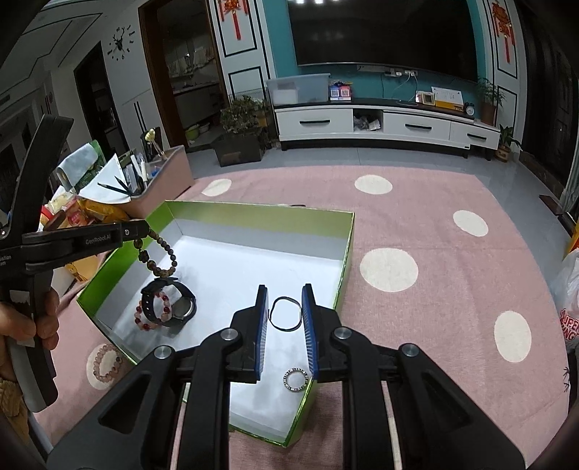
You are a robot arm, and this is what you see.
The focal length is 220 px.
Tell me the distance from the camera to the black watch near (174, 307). Around 23.3 centimetres.
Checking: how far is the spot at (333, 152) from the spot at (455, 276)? I get 159.9 centimetres.
